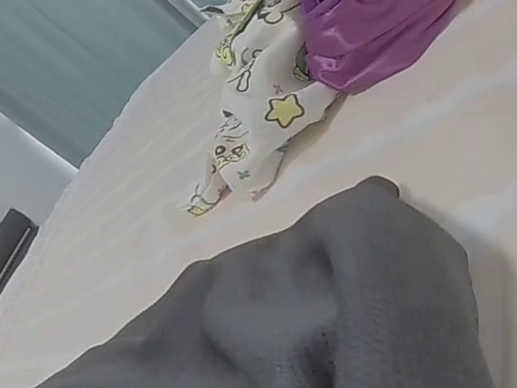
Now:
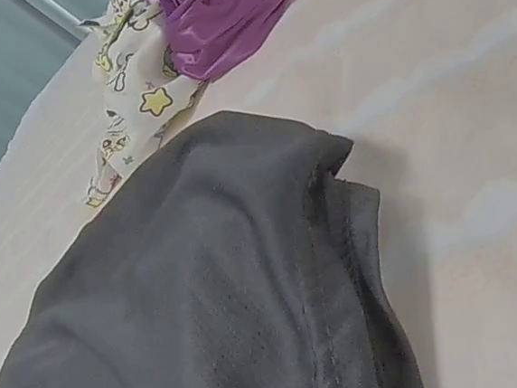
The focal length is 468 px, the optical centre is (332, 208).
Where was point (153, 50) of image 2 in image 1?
[285, 48]
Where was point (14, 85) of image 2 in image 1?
[126, 63]
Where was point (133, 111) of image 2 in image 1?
[256, 118]
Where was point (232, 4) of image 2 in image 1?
[390, 5]
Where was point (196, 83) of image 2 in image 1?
[333, 94]
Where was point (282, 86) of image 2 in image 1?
[461, 118]
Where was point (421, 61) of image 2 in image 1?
out of view
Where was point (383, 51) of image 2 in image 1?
out of view
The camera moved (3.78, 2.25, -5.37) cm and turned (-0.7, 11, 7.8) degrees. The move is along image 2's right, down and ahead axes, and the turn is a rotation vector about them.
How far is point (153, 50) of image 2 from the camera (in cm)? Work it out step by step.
Match in image 1: (285, 48)
Lens distortion: too large to triangulate
Depth ~ 35.5 cm
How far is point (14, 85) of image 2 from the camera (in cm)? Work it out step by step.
Match in image 1: (126, 63)
Lens distortion: too large to triangulate
Depth ~ 184.6 cm
